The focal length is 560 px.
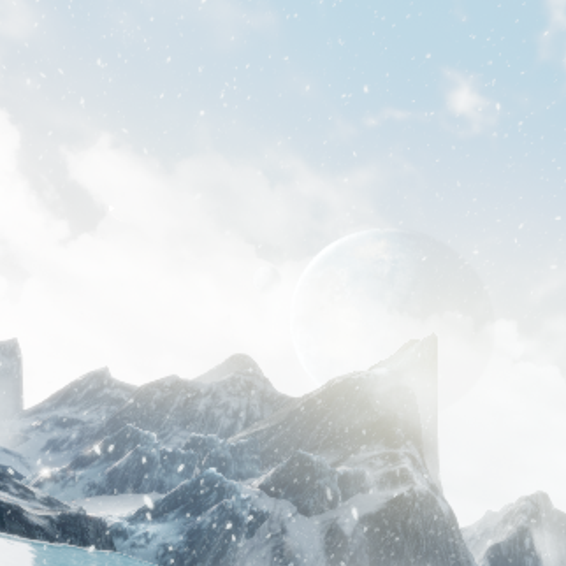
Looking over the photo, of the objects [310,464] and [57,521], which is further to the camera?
[310,464]

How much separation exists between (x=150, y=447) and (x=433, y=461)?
33029mm

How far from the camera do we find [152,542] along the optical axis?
32051 millimetres

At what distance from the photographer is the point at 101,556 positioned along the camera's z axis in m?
27.5

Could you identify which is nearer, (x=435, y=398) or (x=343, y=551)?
(x=343, y=551)

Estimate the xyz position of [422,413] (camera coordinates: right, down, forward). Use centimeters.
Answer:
(1720, 1651, 6500)

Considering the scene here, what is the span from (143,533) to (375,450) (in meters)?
26.6

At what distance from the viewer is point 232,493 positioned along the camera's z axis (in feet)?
124

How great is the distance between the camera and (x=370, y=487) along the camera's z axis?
149 ft

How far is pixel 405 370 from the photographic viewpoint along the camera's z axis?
68547 mm

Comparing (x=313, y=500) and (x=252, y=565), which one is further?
(x=313, y=500)

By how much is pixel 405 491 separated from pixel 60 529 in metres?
27.8

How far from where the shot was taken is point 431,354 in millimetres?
71539

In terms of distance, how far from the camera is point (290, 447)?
57.7 meters

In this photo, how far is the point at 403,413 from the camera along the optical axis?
5891cm

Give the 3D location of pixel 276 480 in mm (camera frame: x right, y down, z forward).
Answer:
(-188, 15613, 42333)

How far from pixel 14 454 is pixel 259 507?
38770 mm

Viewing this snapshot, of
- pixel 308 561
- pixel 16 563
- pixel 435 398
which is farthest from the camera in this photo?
pixel 435 398

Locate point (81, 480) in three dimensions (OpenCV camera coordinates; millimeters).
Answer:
(-14962, 15720, 44564)

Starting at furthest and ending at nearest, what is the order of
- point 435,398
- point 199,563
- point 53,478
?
point 435,398, point 53,478, point 199,563

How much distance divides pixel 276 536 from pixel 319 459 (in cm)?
846

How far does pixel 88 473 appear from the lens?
150 ft

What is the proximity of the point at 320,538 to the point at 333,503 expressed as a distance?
168 inches
